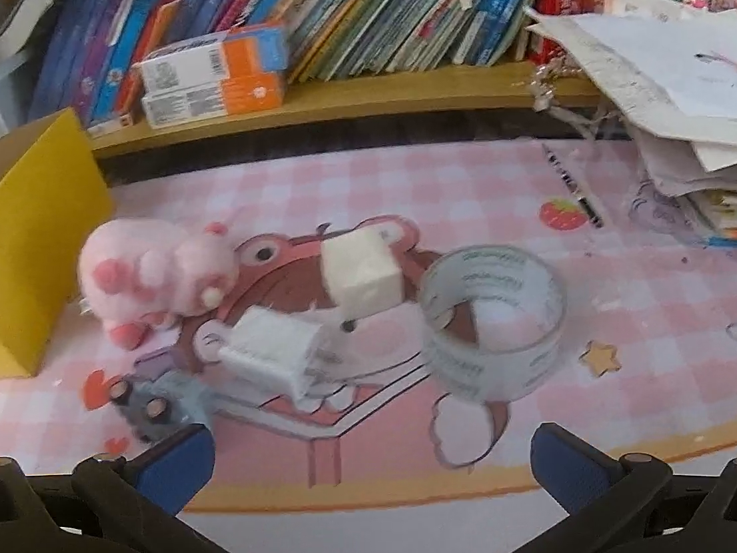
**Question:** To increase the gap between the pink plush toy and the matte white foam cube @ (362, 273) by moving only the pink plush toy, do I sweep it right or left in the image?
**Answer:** Left.

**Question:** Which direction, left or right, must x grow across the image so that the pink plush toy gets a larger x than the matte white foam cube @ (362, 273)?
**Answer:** Left.

